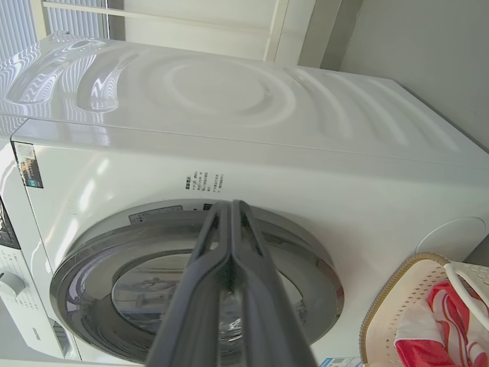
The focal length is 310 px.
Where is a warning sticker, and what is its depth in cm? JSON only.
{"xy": [25, 152], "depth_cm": 37.4}
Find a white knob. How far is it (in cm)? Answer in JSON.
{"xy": [6, 283], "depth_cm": 50.2}
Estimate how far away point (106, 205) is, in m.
0.42
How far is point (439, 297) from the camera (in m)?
0.49
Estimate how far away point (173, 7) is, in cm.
119.3
